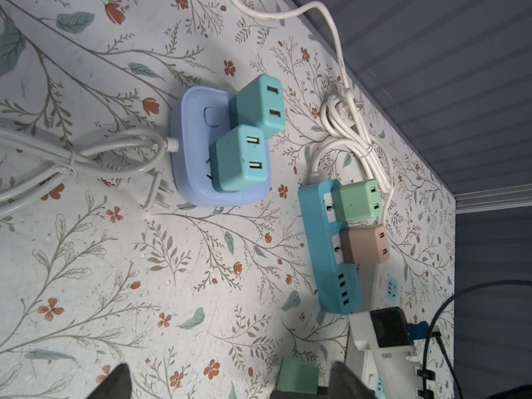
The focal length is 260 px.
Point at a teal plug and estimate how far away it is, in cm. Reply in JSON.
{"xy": [256, 105], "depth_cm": 20.8}
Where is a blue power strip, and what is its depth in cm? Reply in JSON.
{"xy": [335, 275], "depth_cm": 31.5}
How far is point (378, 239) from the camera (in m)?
0.291
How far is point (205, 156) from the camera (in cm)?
22.3
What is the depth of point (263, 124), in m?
0.206
